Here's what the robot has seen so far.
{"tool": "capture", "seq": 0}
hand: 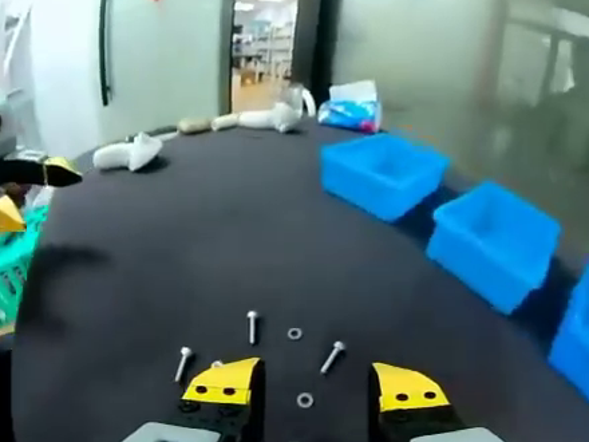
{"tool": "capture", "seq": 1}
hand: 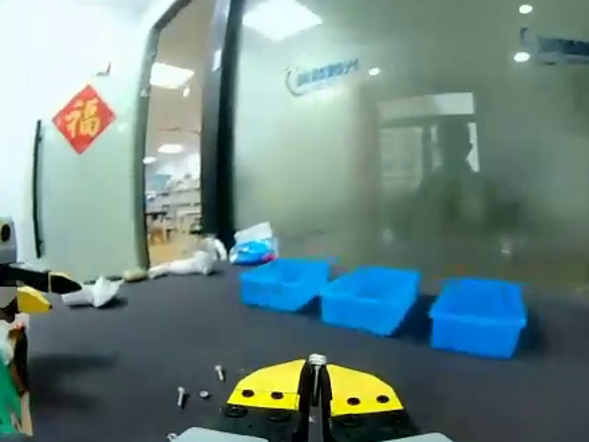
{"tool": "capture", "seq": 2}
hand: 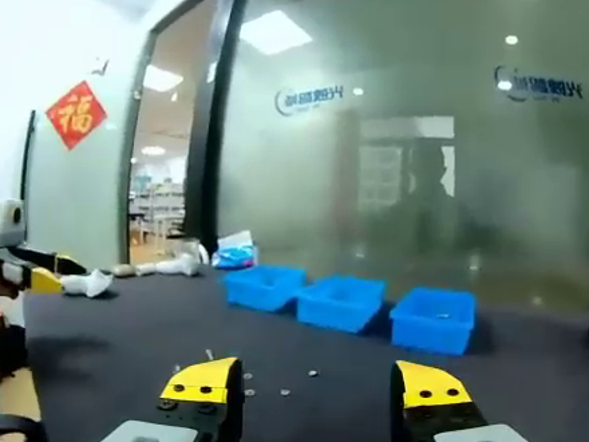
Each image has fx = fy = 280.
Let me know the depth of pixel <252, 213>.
94.0 centimetres

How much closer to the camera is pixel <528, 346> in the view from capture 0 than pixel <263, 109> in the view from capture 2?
74.2 centimetres

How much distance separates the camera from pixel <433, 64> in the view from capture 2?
57.3 centimetres

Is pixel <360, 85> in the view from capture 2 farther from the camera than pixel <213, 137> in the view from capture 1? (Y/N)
N

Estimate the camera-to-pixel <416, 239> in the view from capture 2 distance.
62.4 centimetres

